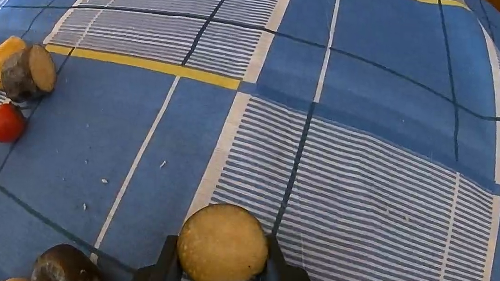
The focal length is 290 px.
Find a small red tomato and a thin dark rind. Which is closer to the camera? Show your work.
Small red tomato: pixel (6, 122), depth: about 14.2 cm
Thin dark rind: pixel (222, 245), depth: about 10.1 cm
Comparison: 10.1 < 14.2
Answer: thin dark rind
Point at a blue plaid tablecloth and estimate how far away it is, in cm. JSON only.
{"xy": [365, 76], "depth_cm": 14.7}
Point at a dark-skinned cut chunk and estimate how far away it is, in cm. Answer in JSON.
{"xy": [29, 73], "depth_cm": 14.2}
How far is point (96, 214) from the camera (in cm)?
13.5
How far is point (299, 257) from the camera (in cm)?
11.9
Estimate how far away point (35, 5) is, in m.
0.212
